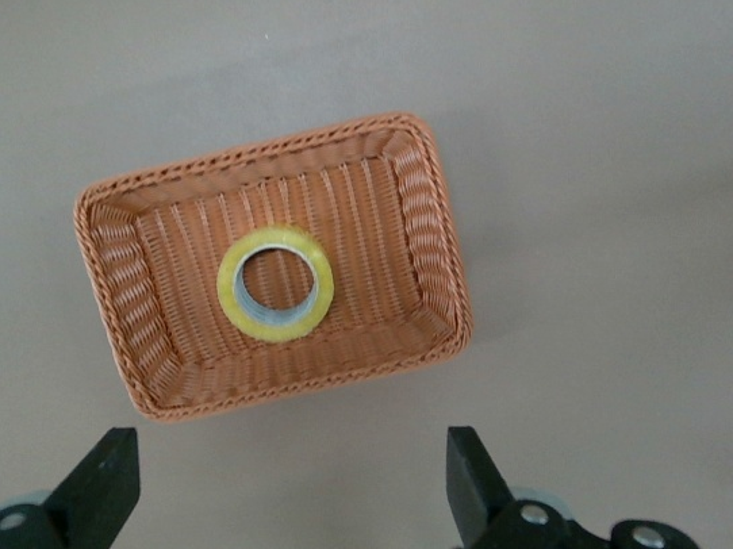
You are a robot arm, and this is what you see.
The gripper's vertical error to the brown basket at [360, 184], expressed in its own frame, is 0.087 m up.
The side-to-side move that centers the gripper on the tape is 0.039 m to the left.
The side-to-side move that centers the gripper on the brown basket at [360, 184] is 0.043 m to the right.
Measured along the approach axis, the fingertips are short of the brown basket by 0.384 m.
